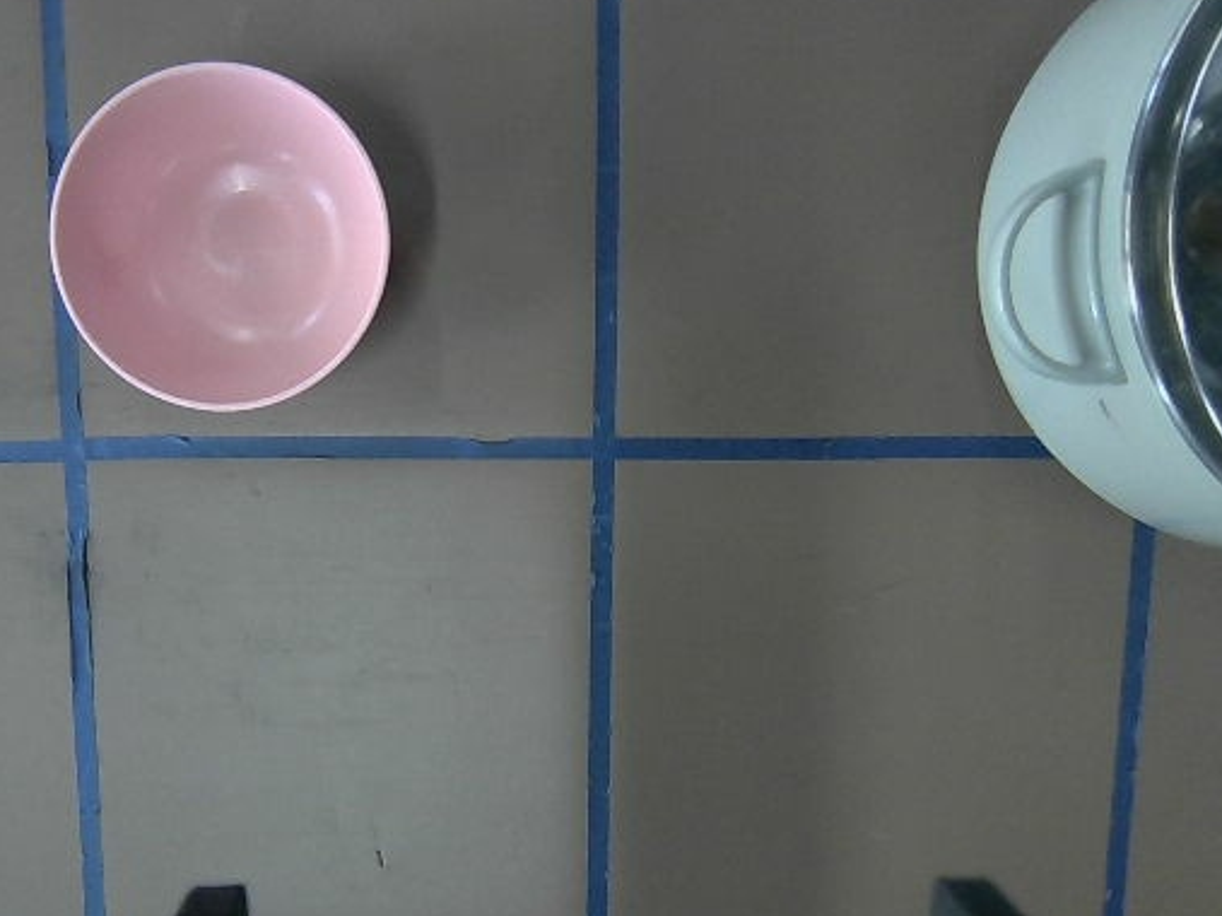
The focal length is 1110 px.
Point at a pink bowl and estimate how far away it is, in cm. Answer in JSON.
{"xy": [218, 213], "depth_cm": 48.1}
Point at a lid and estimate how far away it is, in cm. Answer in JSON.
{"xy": [1208, 208], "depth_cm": 42.6}
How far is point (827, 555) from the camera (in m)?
0.499
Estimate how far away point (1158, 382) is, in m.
0.356
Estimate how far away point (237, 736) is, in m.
0.521
